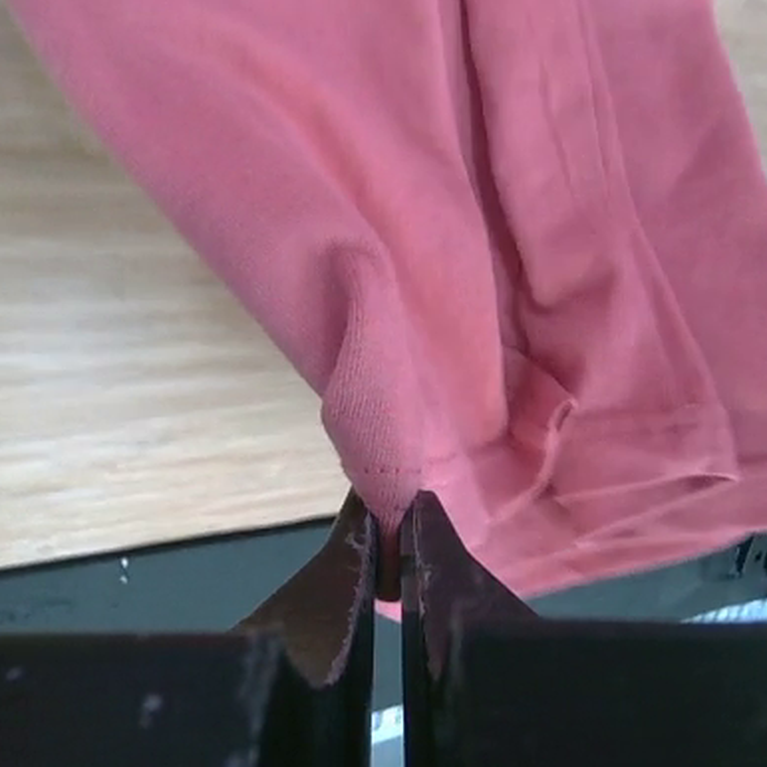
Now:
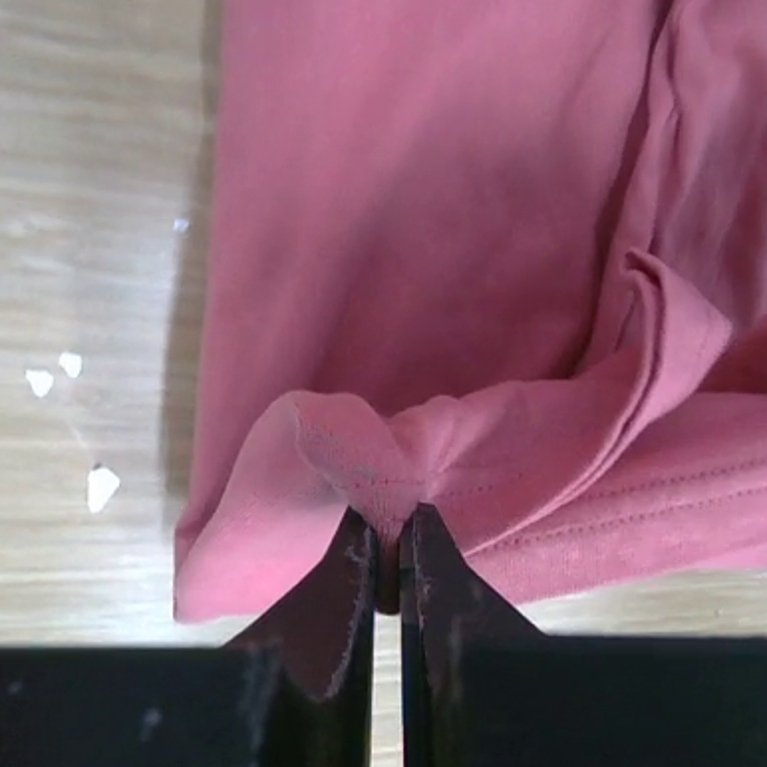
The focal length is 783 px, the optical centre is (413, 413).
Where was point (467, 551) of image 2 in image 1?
moved
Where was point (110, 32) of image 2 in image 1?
out of view
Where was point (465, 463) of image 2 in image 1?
moved
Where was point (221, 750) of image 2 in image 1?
on the gripper
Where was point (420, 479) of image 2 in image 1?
moved
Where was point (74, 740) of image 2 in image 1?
on the gripper
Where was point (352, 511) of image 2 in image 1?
on the gripper
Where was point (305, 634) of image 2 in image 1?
on the gripper
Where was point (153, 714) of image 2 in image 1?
on the gripper
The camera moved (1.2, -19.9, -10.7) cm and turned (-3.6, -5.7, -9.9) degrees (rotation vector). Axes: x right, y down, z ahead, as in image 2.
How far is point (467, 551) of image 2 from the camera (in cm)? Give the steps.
Match in image 1: it moved, so can't triangulate
Estimated depth ≈ 14.7 cm
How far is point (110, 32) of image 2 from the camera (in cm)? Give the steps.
Match in image 1: out of view, so can't triangulate
Estimated depth ≈ 17.9 cm
